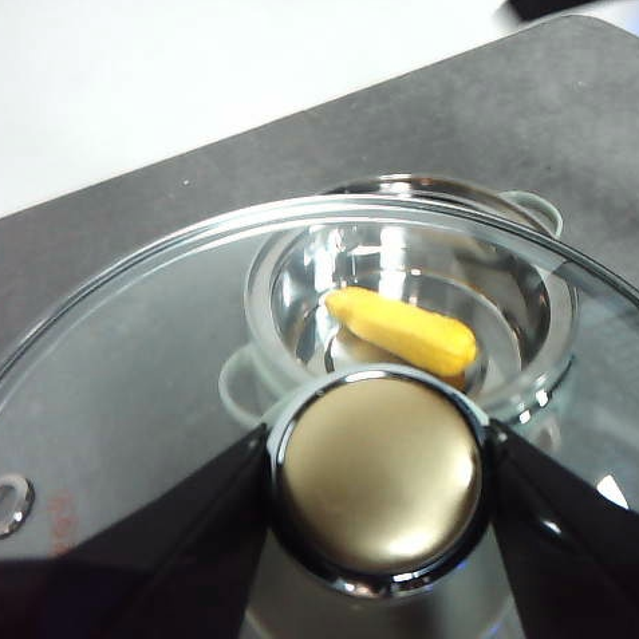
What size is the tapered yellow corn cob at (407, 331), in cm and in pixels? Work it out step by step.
Real size ~ 12.7 cm
Edges: (325, 298), (475, 358)
Size in the image = sqrt((475 - 325)**2 + (358 - 298)**2) = 162 px
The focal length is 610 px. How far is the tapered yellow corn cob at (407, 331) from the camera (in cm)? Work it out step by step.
Depth = focal length * real size / size in the image = 610 * 12.7 / 162 = 47.8 cm
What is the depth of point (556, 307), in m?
0.388
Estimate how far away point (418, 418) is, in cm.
11.2
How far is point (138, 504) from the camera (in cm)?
46.8
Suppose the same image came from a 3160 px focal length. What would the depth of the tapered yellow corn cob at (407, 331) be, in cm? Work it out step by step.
Depth = focal length * real size / size in the image = 3160 * 12.7 / 162 = 247.7 cm
